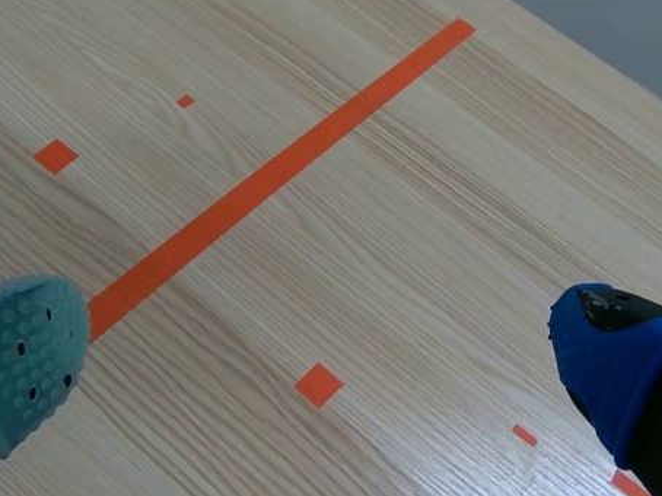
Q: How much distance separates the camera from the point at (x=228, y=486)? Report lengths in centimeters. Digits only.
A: 28.2
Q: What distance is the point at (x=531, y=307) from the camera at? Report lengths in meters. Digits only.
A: 0.360
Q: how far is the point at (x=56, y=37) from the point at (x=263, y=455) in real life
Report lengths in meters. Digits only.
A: 0.325
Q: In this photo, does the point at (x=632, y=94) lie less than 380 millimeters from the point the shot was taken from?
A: No.
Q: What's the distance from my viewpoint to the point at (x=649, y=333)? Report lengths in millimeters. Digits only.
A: 83
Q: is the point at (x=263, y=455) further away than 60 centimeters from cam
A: No.
